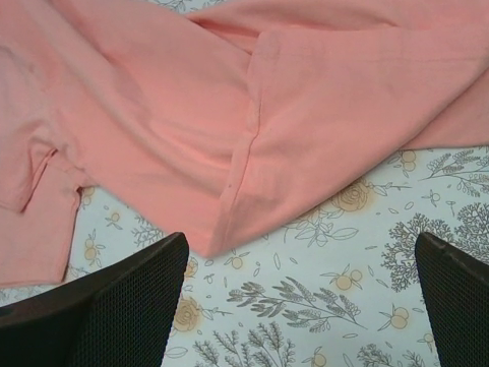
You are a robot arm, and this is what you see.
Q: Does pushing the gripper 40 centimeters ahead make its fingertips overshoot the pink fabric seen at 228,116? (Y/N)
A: Y
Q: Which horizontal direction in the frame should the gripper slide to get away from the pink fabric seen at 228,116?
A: right
